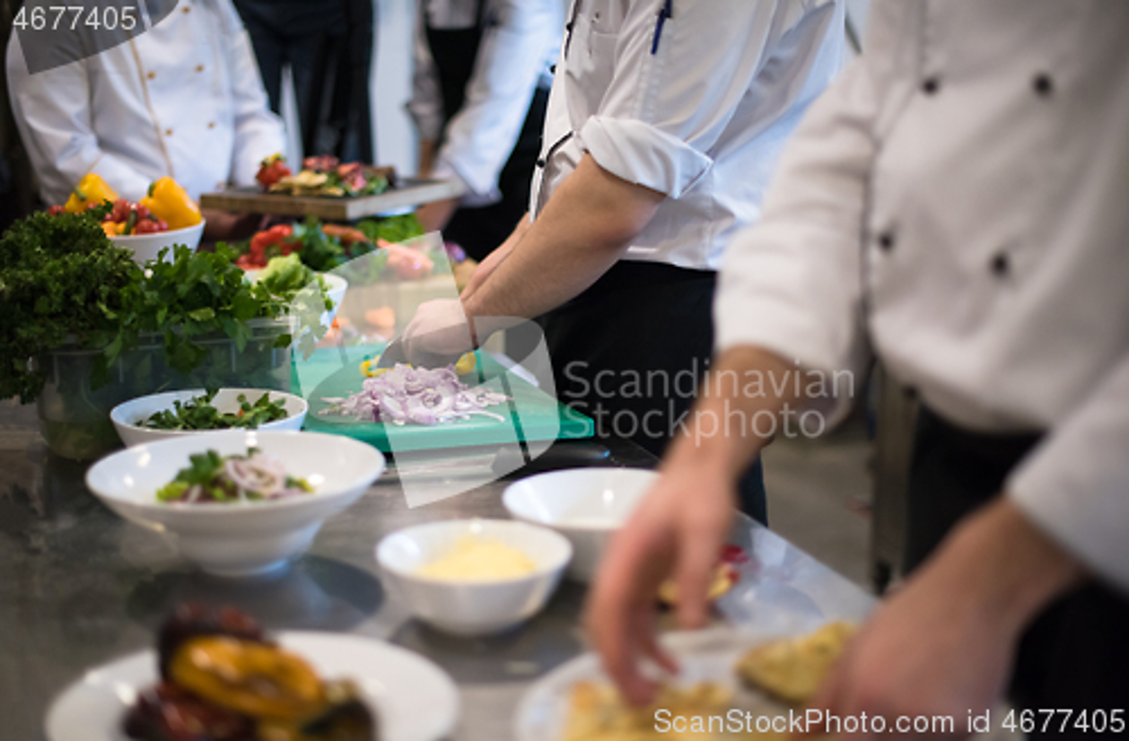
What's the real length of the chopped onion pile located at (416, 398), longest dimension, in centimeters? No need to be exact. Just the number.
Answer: 19
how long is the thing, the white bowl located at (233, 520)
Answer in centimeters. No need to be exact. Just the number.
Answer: 21
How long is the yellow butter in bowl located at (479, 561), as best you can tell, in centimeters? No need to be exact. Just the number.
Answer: 8
